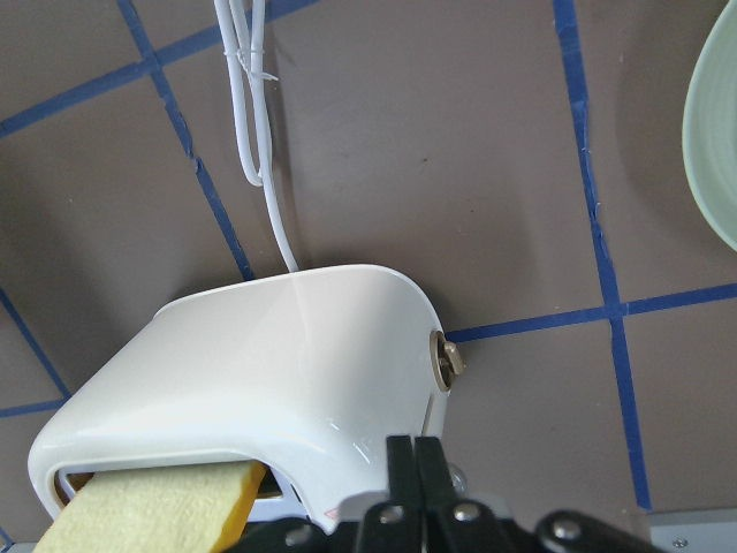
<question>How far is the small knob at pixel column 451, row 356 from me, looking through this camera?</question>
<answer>I'd estimate 34.3 centimeters.</answer>
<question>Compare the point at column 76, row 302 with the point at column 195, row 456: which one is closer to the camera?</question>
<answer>The point at column 195, row 456 sits closer.</answer>
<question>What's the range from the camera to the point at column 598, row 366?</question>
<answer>37.2 centimeters from the camera.</answer>
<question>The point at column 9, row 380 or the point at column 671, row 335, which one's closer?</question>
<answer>Looks like the point at column 671, row 335.</answer>
